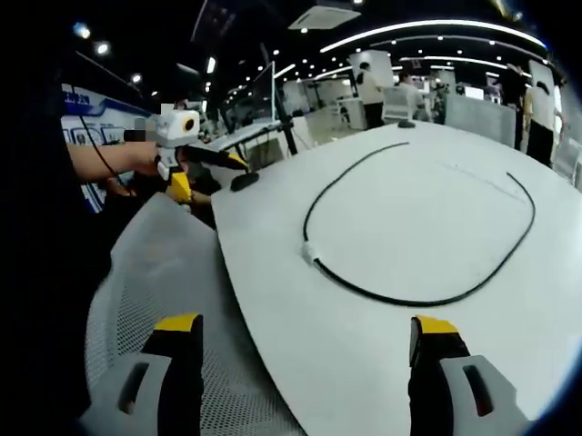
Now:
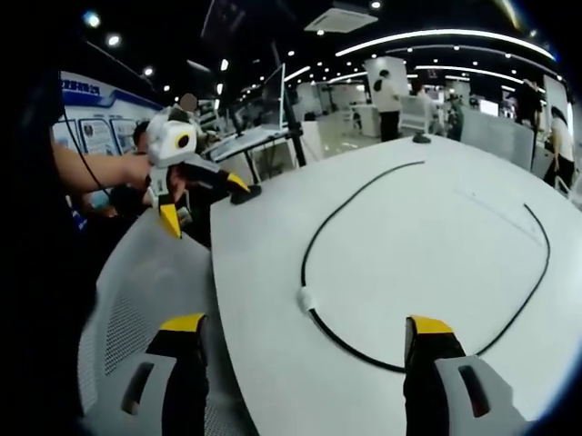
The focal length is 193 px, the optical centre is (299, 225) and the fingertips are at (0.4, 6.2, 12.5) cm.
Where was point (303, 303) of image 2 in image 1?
[307, 255]
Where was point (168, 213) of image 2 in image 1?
[180, 180]
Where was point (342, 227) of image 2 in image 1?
[337, 195]
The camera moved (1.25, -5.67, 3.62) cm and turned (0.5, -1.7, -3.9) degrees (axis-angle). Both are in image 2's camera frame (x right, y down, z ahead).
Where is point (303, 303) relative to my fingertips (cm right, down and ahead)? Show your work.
In image 1: (307, 255)
Lens distortion: too large to triangulate
Depth by eye ≈ 24.2 cm
Right of the camera ≈ 0.6 cm
Down from the camera ≈ 10.5 cm
Offset = (right, down, depth) − fingertips = (0.6, 10.5, 24.2) − (0.4, 6.2, 12.5) = (0.2, 4.3, 11.7) cm
Would the fingertips close on that exact spot? no
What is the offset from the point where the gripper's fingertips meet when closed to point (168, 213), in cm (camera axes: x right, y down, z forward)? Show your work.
In image 1: (180, 180)
Lens distortion: too large to triangulate
Depth by eye ≈ 20.2 cm
Right of the camera ≈ -16.5 cm
Down from the camera ≈ -1.4 cm
Offset = (right, down, depth) − fingertips = (-16.5, -1.4, 20.2) − (0.4, 6.2, 12.5) = (-16.9, -7.6, 7.7) cm
Would the fingertips close on that exact spot? no
